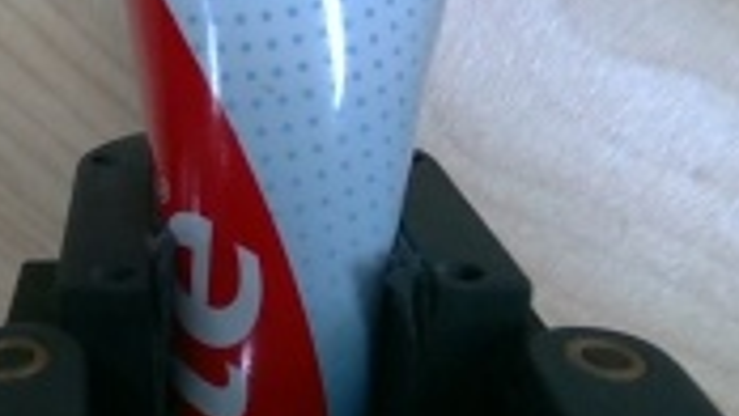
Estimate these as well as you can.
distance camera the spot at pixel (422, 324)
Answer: Approx. 79 mm
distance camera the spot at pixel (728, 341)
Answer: Approx. 158 mm
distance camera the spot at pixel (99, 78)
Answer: Approx. 144 mm
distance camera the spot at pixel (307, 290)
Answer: Approx. 80 mm
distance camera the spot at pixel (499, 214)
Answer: Approx. 152 mm
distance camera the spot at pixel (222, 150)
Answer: Approx. 76 mm
